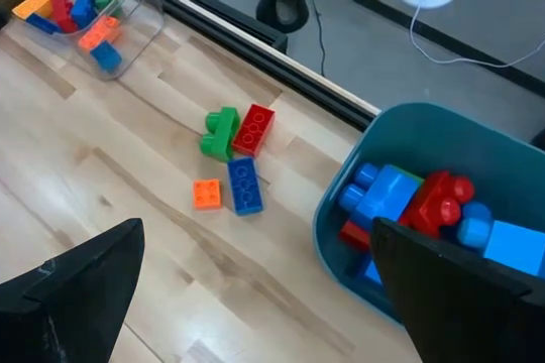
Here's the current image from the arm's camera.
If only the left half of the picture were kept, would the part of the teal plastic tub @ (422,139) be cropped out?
yes
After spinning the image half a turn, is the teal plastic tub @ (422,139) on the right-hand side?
no
